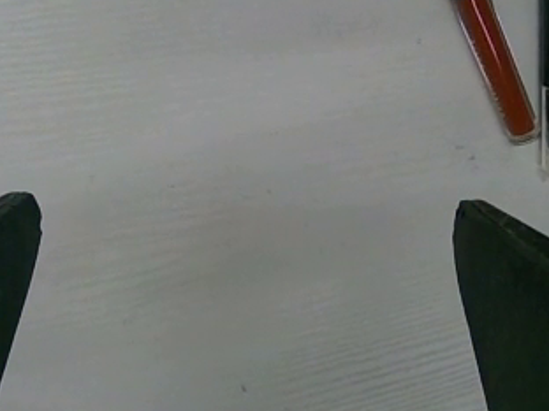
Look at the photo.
does pixel (x=189, y=366) sit closer to the lens than pixel (x=474, y=222) does
Return a boolean.
False
Guess how far pixel (x=217, y=106) is from the lens. I need it in centimetres.
24.8 centimeters or so.
What's the camera's distance to pixel (x=307, y=320)? I need it in centimetres.
Its depth is about 28.4 centimeters.
What is the distance between the camera and pixel (x=271, y=74)? I need it in centimetres.
About 24.9 centimeters.
Which sits further from the lens, pixel (x=20, y=218) or pixel (x=113, y=18)?
Pixel (x=113, y=18) is farther.
